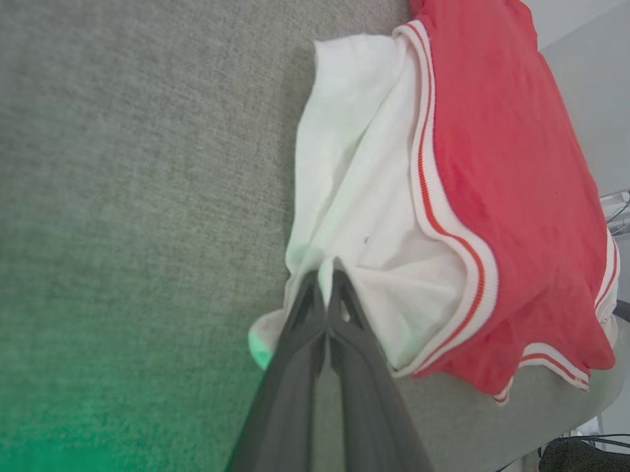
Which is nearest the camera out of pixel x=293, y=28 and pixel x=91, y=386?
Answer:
Pixel x=91, y=386.
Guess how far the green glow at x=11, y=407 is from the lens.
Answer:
Approximately 2.7 inches.
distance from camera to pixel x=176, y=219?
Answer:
Approximately 3.5 inches.
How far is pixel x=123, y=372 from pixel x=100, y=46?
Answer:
Approximately 3.2 inches.
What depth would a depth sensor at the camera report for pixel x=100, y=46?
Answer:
Approximately 3.2 inches.
